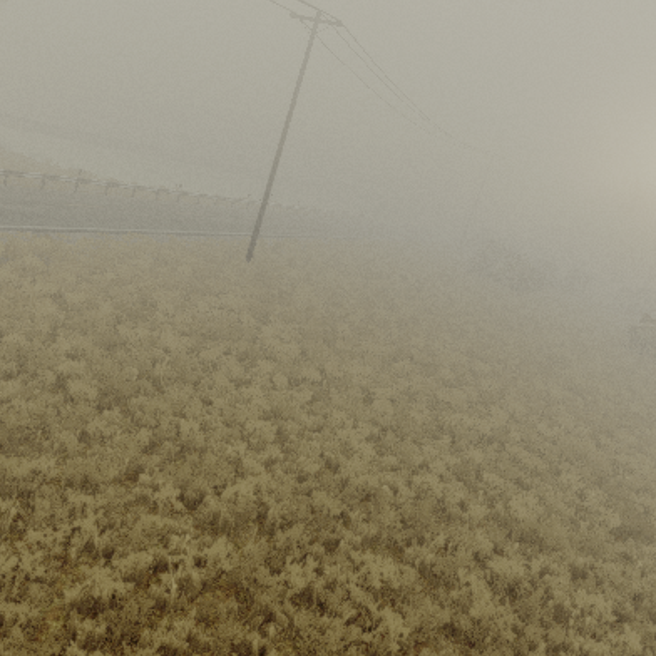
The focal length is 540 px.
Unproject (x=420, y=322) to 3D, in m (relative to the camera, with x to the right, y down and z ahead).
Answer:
(4.39, -0.39, 24.91)

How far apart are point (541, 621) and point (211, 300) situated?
13363 millimetres

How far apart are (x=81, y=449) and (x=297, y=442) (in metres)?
4.28

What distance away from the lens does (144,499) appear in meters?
9.41

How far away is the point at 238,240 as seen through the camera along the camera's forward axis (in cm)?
3163

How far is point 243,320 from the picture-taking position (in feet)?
58.0

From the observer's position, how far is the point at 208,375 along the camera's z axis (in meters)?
14.3

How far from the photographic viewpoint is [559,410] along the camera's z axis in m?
17.9

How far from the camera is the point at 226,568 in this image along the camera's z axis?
26.8ft

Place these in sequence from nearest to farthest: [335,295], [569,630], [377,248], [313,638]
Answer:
[313,638] < [569,630] < [335,295] < [377,248]

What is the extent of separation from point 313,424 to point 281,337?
5354mm

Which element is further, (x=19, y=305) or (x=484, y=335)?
(x=484, y=335)

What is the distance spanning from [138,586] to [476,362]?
15.3 meters

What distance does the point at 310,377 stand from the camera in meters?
15.6

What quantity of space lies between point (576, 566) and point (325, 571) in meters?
5.22

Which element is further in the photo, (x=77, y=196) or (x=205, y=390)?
(x=77, y=196)

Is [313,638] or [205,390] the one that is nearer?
[313,638]

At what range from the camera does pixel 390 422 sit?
1388cm

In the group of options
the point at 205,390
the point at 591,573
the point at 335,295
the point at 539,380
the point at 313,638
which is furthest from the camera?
the point at 335,295

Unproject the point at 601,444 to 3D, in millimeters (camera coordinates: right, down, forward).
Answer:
(8376, 3450, 16501)
